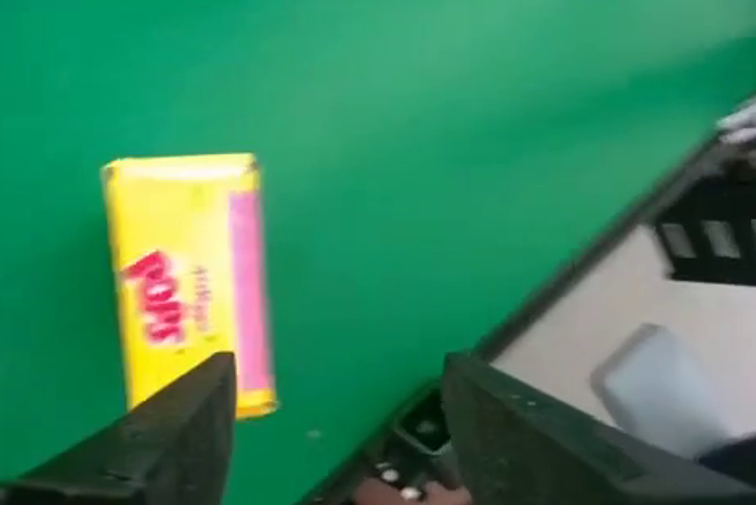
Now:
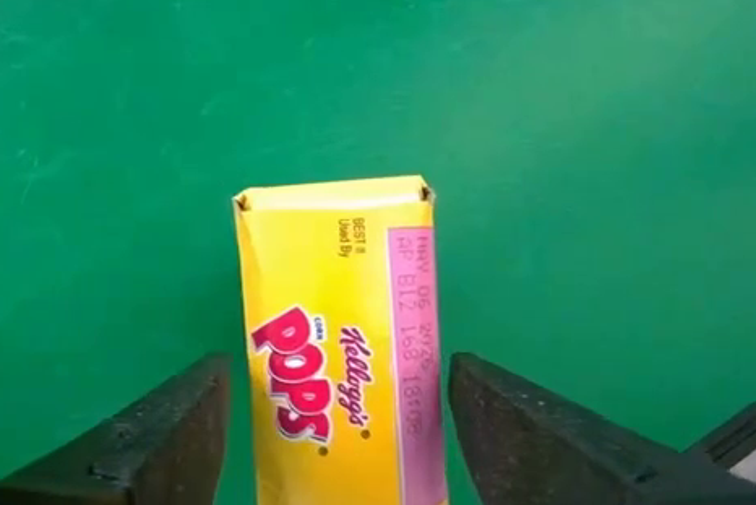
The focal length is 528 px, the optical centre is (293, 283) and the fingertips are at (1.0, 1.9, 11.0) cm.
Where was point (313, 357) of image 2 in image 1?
[170, 286]
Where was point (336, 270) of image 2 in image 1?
[187, 223]
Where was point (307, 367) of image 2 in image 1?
[166, 293]
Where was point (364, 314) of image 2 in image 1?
[208, 254]
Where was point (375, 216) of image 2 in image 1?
[216, 183]
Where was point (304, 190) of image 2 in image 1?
[160, 163]
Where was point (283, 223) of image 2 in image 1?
[145, 188]
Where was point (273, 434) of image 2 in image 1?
[143, 341]
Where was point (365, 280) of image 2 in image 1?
[209, 230]
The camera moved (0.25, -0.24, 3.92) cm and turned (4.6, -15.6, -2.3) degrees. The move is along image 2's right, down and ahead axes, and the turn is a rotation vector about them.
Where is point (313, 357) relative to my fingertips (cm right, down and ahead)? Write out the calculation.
Same point in image 1: (170, 286)
Lens distortion: small
Corrected for the turn = (170, 286) rotated by (-4.6, 15.6, 2.3) degrees = (315, 326)
Disparity in y = 326 - 357 = -31 px
Pixels from centre = 326 - 283 = 43 px
Depth = (focal length * move down - pixels from centre * move ahead) / disparity = (528 * (-0.24) - 43 * 3.92) / (-31) = (-126.72 - 168.56) / (-31) = -295.28 / (-31) = 9.5 cm
Right of the camera = (x - centre x) * depth / focal length = (313 - 293) * 9.5 / 528 = 0.4 cm
Down from the camera = (y - centre y) * depth / focal length = (357 - 283) * 9.5 / 528 = 1.3 cm
From the fingertips = (right, down, depth) - fingertips = (0.4, 1.3, 9.5) - (1.0, 1.9, 11.0) = (-0.6, -0.6, -1.5) cm
If I closed now, would that point be between the fingertips? maybe
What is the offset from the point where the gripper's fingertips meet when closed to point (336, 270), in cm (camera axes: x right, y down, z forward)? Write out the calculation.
Same point in image 1: (187, 223)
Lens distortion: small
Corrected for the turn = (187, 223) rotated by (-4.6, 15.6, 2.3) degrees = (334, 265)
Disparity in y = 265 - 270 = -5 px, too small to triangulate
Depth ~ 9.9 cm
Right of the camera = (x - centre x) * depth / focal length = (336 - 293) * 9.9 / 528 = 0.8 cm
Down from the camera = (y - centre y) * depth / focal length = (270 - 283) * 9.9 / 528 = -0.2 cm
From the fingertips = (right, down, depth) - fingertips = (0.8, -0.2, 9.9) - (1.0, 1.9, 11.0) = (-0.2, -2.1, -1.1) cm
If I closed now, would that point be between the fingertips? no
